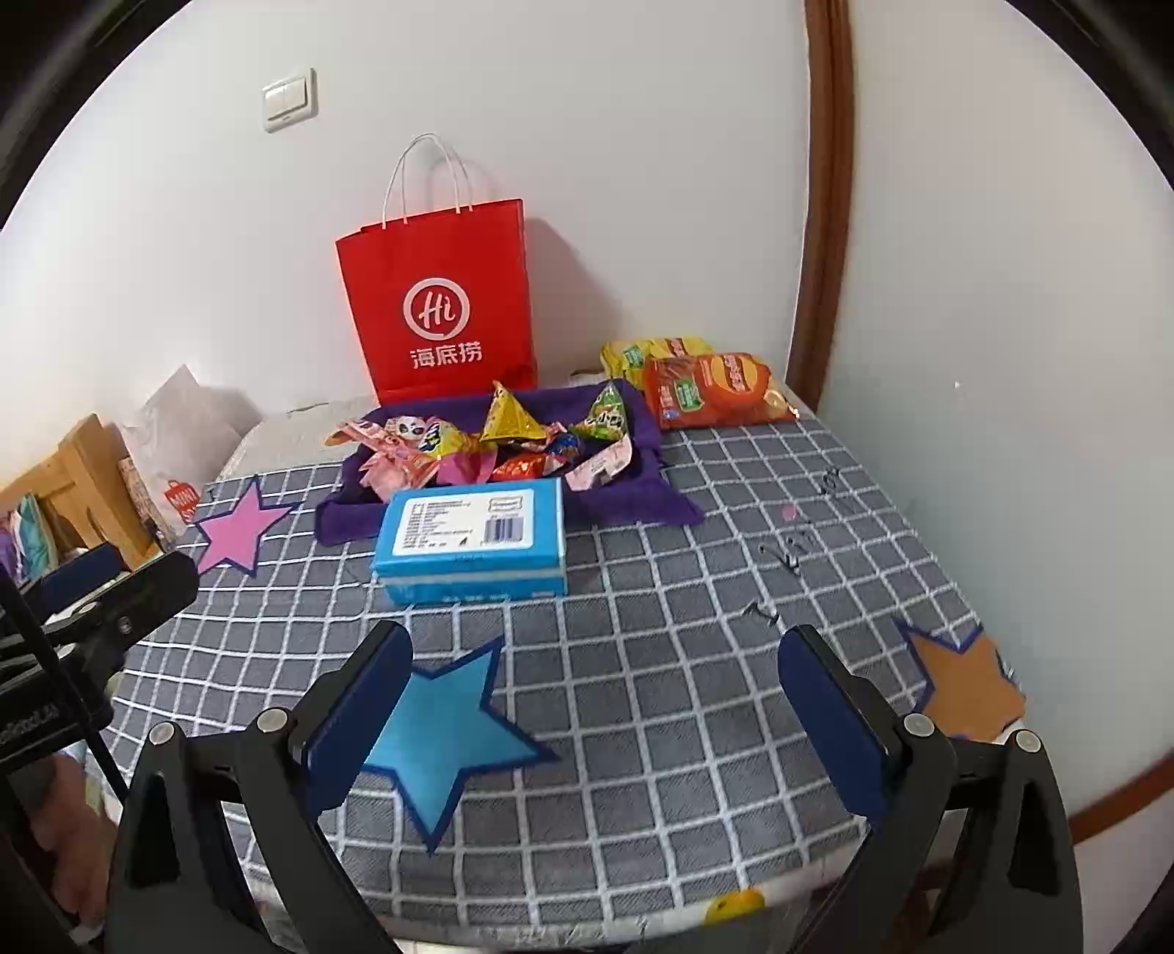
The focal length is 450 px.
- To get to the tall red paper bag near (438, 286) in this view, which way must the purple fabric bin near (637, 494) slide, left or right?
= left
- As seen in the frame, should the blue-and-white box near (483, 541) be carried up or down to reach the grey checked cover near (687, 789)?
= down
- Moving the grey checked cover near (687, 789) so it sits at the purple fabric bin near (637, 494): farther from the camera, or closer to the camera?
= farther
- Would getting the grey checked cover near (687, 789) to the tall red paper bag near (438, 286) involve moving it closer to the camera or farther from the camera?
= farther
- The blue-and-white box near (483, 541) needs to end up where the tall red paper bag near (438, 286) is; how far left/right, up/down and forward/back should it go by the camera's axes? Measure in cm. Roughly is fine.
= 10 to the left, then 29 up, then 13 forward
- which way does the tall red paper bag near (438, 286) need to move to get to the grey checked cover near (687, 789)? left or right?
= right
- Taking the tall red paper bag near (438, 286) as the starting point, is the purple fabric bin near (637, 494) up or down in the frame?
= down
